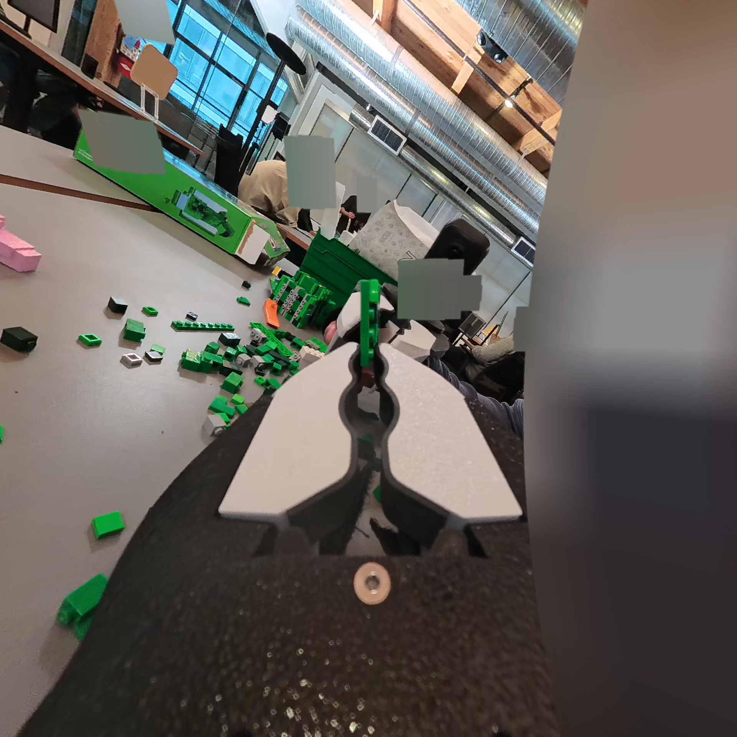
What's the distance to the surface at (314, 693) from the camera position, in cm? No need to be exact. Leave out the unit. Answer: 4
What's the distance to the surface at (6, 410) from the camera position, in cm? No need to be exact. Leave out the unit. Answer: 13
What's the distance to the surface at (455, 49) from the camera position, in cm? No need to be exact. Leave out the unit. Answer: 327
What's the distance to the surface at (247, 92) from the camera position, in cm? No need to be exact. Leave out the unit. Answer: 490
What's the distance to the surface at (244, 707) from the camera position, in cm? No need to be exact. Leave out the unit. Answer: 4
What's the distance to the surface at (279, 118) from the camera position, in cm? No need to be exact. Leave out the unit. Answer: 457
